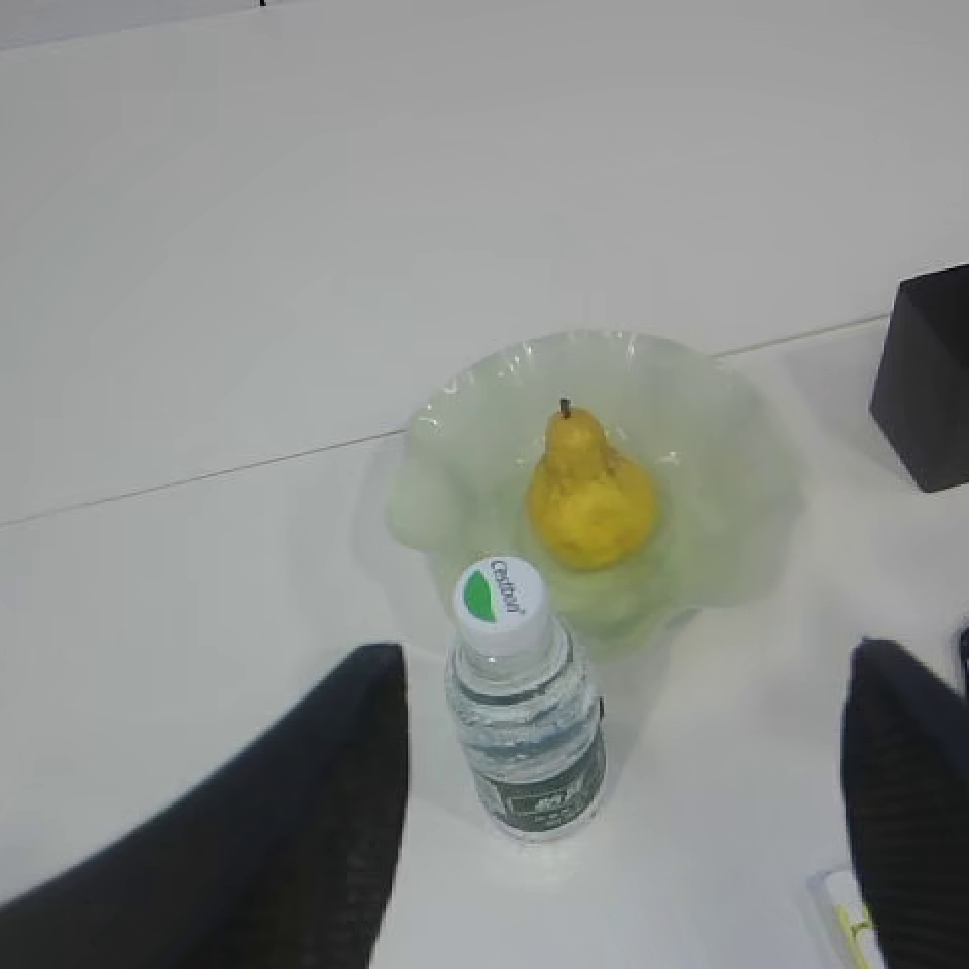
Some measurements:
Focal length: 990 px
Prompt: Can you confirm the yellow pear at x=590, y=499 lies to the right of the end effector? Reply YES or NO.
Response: NO

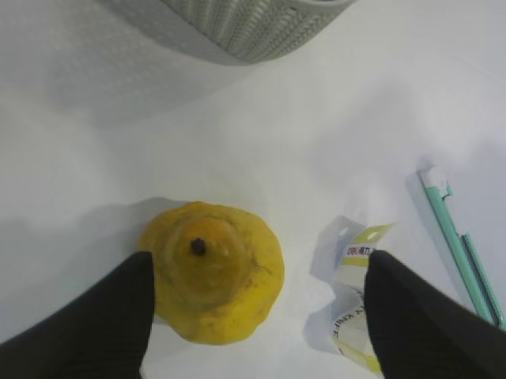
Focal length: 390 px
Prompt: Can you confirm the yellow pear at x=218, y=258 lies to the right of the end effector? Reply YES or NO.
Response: NO

